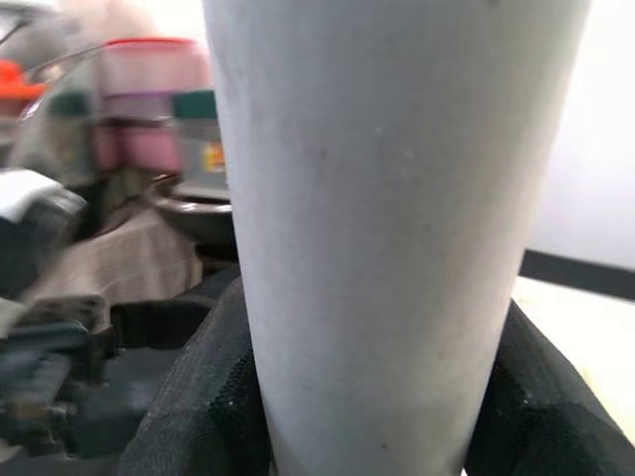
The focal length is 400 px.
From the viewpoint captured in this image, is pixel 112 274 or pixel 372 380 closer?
pixel 372 380

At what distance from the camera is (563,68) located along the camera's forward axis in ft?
0.154

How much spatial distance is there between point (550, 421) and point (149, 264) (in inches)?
30.52

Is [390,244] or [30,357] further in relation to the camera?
[30,357]

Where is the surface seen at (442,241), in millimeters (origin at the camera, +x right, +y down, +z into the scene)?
(16, 1, 51)

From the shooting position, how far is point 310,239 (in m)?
0.052

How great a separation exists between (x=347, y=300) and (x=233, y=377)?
22 millimetres

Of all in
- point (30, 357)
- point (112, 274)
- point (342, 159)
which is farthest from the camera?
point (112, 274)

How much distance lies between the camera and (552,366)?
2.42 inches

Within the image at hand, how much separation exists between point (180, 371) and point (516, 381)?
0.050 metres

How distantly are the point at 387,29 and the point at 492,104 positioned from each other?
14 mm

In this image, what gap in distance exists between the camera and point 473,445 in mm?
65

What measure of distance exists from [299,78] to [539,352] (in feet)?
0.181

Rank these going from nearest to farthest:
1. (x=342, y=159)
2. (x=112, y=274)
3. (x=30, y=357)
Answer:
1. (x=342, y=159)
2. (x=30, y=357)
3. (x=112, y=274)

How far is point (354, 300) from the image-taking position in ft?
0.173

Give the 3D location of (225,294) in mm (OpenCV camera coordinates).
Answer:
(-18, 12, 77)

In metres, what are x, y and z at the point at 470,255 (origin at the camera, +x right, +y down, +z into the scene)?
(0.020, 0.003, 0.054)

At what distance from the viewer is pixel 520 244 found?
58mm

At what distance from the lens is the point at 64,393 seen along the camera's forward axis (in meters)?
0.139

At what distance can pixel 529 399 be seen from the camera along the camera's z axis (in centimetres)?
5.7

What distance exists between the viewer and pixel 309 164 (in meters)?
0.048

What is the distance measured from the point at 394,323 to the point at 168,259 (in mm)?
783
